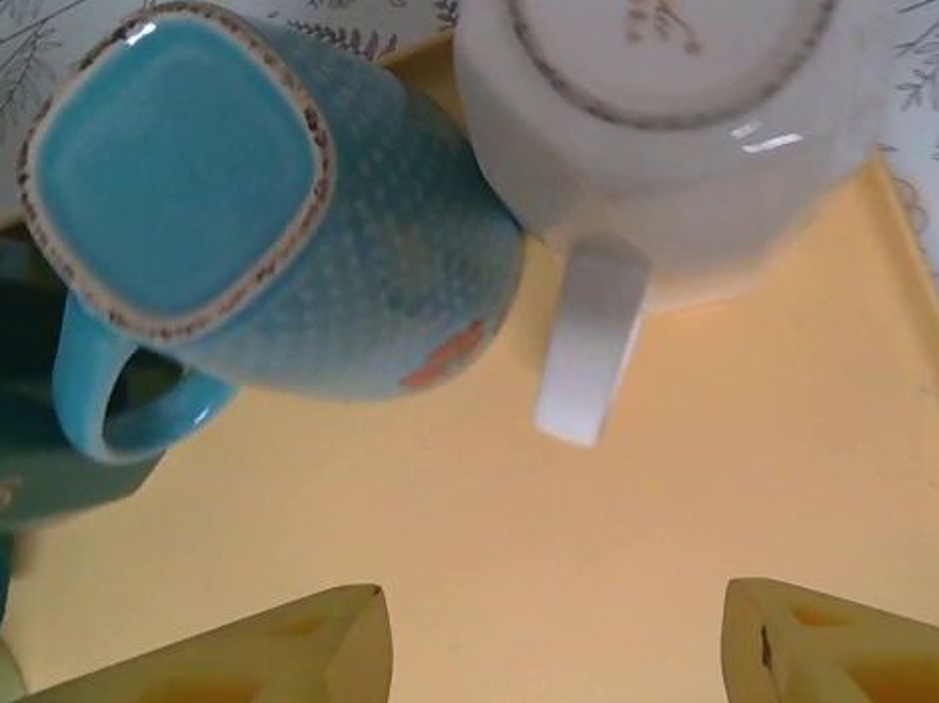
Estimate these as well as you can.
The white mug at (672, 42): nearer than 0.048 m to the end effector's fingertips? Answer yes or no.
No
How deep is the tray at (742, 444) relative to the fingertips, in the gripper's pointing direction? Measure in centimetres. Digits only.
10.6
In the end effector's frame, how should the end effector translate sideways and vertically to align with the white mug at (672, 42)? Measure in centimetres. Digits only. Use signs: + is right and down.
(1.6, -6.1)
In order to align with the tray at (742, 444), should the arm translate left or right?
right
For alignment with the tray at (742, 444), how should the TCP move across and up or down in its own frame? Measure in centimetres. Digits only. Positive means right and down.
(5.2, 4.7)
